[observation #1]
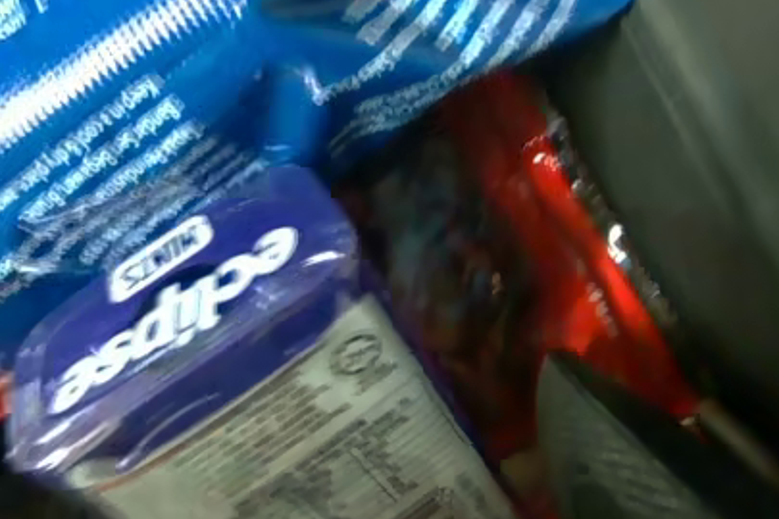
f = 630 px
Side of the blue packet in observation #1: left.
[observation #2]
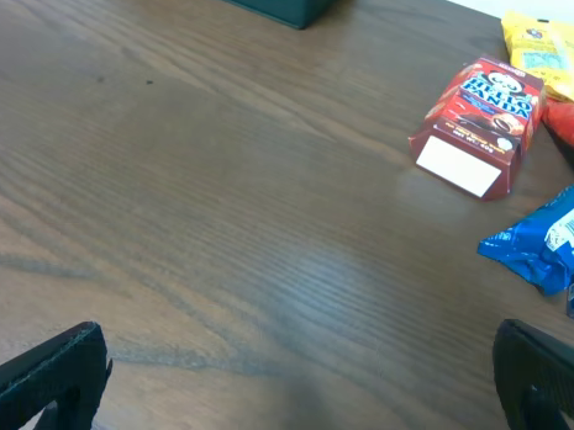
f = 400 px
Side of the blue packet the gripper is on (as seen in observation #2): left
